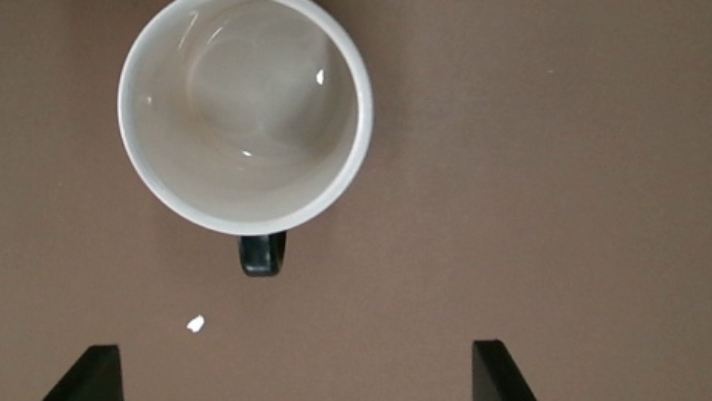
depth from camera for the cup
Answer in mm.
307 mm
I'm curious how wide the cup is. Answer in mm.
97 mm
